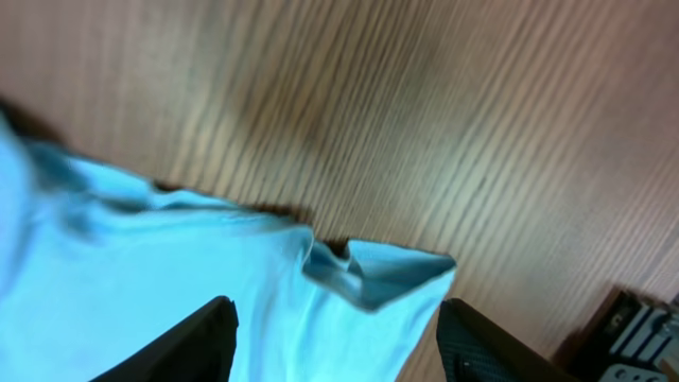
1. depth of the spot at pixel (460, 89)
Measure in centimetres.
21.0 centimetres
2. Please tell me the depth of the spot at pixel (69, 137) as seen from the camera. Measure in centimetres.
18.9 centimetres
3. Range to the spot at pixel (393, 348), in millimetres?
268 millimetres
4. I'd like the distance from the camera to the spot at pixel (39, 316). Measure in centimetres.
22.3 centimetres
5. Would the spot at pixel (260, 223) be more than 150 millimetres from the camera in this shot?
Yes
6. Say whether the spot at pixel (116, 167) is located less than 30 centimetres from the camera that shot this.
Yes
